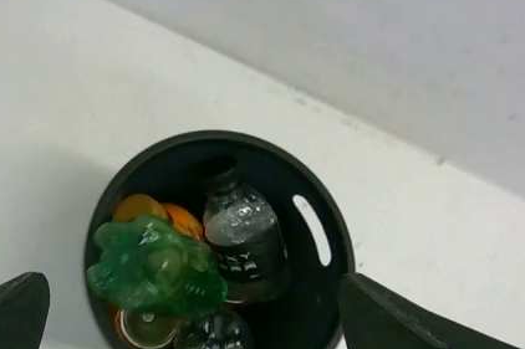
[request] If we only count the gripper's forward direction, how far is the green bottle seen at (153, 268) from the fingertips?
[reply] Still 3.1 in.
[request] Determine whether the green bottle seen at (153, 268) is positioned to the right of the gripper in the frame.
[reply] no
